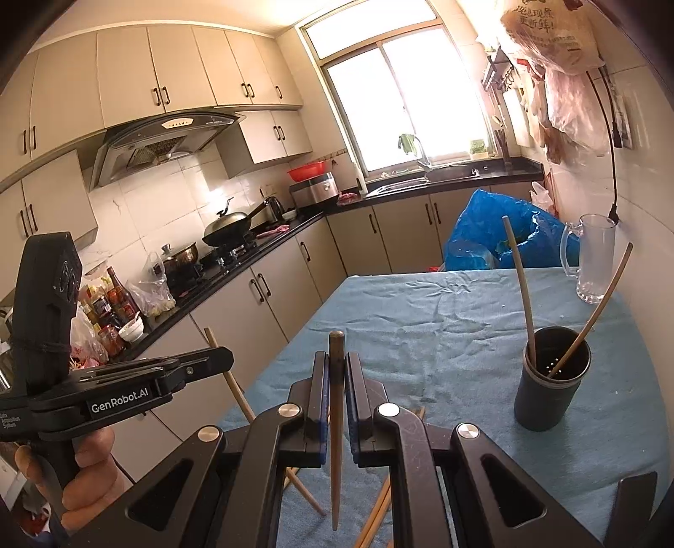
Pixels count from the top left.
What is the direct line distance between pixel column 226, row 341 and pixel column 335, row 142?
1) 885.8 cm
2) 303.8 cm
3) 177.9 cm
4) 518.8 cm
3
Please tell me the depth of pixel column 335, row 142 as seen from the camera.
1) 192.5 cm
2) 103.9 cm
1
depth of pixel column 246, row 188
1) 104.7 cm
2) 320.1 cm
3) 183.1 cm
3
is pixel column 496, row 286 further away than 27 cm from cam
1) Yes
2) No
1
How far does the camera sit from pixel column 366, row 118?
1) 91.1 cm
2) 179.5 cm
2
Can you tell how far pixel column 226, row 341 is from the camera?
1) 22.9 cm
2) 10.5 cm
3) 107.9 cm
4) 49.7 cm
3
